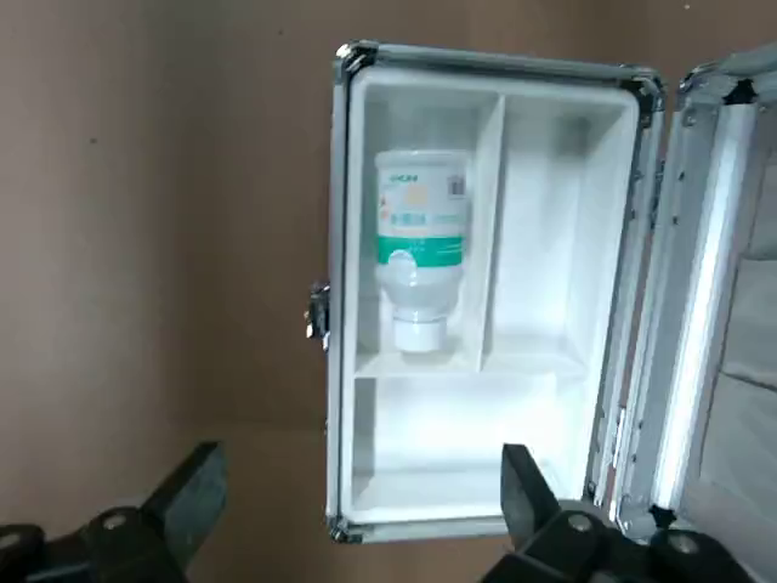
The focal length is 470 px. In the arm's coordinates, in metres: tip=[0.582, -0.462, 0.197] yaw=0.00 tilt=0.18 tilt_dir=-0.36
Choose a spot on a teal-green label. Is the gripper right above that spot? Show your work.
Teal-green label: at (432, 252)
Spot straight below the gripper: (349, 370)
Gap right in the image ≈ 0.040 m
Gap up in the image ≈ 0.059 m
Image right, in the arm's axes = (cos(yaw), sin(yaw)) = (cos(0.00), sin(0.00)) = (1.000, 0.000)
Image up, in the arm's axes = (-sin(yaw), cos(yaw)) = (0.000, 1.000)
Move = gap right * image right + gap up * image up = 0.040 * (1.000, 0.000) + 0.059 * (0.000, 1.000) = (0.040, 0.059) m
Target = tip + move = (0.582, -0.462) + (0.040, 0.059) = (0.622, -0.403) m
Distance to move = sqrt(0.040^2 + 0.059^2) = 0.071 m
Lined up (within 0.02 m)? 0.071 >= 0.02, so no
